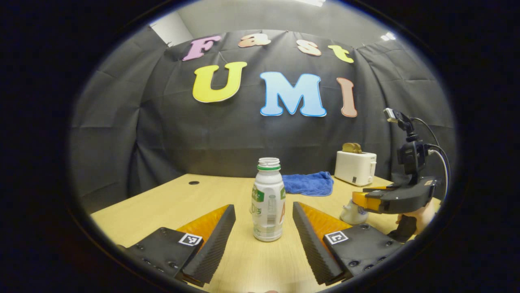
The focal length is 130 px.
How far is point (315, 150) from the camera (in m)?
0.67
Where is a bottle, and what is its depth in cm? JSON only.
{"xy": [268, 195], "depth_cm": 20.1}
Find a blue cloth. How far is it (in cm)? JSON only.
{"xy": [313, 184], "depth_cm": 51.5}
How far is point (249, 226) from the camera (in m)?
0.28
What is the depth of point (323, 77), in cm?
66.5
